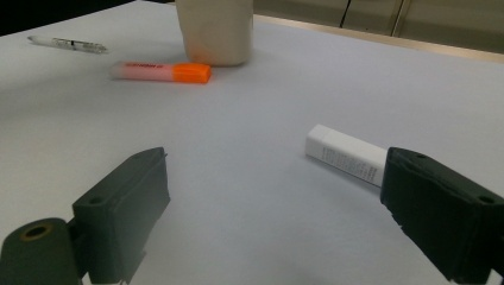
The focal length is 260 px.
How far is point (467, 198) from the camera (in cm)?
6.2
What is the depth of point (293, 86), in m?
0.283
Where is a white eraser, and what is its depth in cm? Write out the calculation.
Location: (346, 156)
Edges: (340, 169), (353, 136)
Size in the image = √((353 - 340)² + (169 - 136)²) = 35 px
Physical size ≈ 2.5 cm
Depth = focal length · physical size / size in the image = 260 · 2.5 / 35 = 18.6 cm
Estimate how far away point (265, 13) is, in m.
1.559
